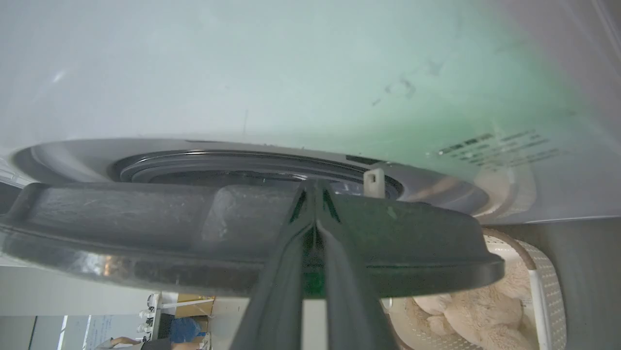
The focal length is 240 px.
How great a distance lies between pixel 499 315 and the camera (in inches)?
14.89

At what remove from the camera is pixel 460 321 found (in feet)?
1.363

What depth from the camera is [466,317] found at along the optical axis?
15.90 inches

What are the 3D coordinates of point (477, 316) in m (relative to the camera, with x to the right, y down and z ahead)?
(0.285, 0.246, 0.392)

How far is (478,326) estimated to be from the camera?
390 mm

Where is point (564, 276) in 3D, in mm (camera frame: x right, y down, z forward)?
(405, 167, 356)

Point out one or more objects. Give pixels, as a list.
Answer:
- door (145, 218)
- pale latch hook (373, 183)

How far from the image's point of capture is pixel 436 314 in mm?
474

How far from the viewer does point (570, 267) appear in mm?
363

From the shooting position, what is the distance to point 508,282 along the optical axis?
0.395 m

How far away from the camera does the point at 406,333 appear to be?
483 millimetres
